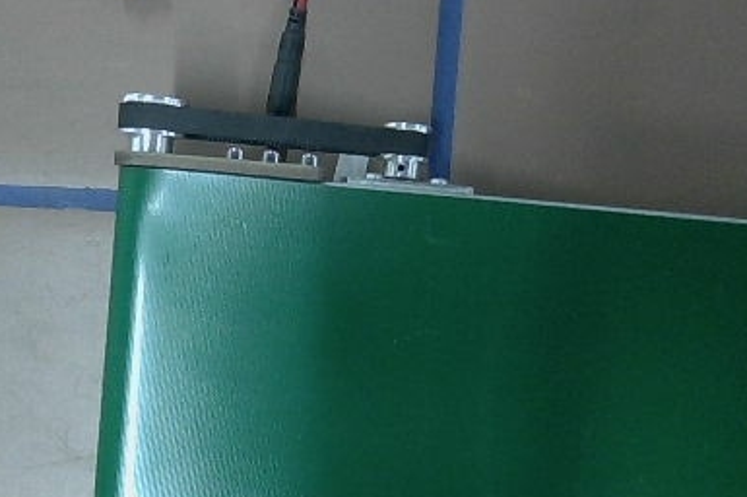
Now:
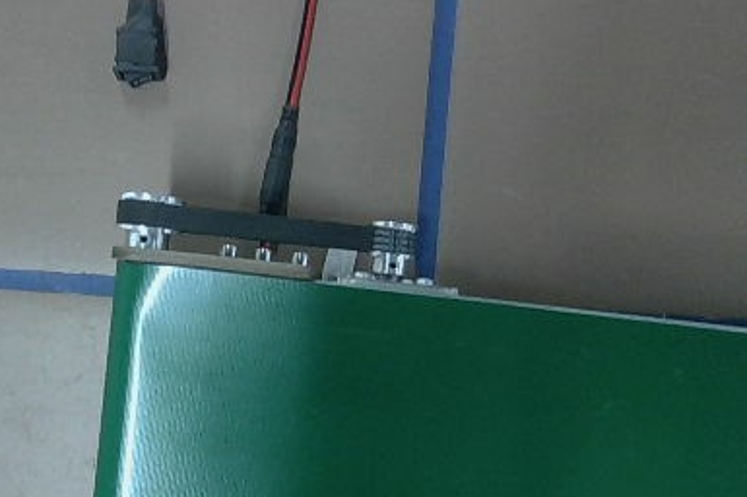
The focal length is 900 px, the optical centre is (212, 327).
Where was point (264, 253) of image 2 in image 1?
[272, 155]
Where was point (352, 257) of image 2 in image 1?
[364, 161]
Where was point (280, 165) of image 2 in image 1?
[288, 70]
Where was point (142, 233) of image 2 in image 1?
[145, 137]
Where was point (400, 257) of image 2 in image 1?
[413, 159]
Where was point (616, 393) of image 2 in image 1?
[635, 291]
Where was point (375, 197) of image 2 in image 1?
[388, 100]
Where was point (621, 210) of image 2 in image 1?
[640, 110]
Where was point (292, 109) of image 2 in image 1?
[299, 12]
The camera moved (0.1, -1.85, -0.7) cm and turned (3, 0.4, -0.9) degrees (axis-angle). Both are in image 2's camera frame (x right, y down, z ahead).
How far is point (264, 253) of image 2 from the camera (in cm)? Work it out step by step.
Match in image 1: (272, 155)
Lens distortion: small
With the camera's turn undone = (272, 155) rotated by (-3, -0.4, 0.9) degrees = (268, 204)
Disparity in y = 204 - 253 = -49 px
Pixels from centre = 204 - 327 = -123 px
Depth = (focal length × move down - pixels from centre × move ahead) / disparity = (900 × (-1.85) - (-123) × (-0.7)) / (-49) = (-1665 - 86.1) / (-49) = -1751.1 / (-49) = 35.7 cm
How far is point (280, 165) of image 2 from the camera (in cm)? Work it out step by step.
Match in image 1: (288, 70)
Lens distortion: small
With the camera's turn undone = (288, 70) rotated by (-3, -0.4, 0.9) degrees = (284, 122)
Disparity in y = 122 - 165 = -43 px
Pixels from centre = 122 - 327 = -205 px
Depth = (focal length × move down - pixels from centre × move ahead) / disparity = (900 × (-1.85) - (-205) × (-0.7)) / (-43) = (-1665 - 143.5) / (-43) = -1808.5 / (-43) = 42.1 cm
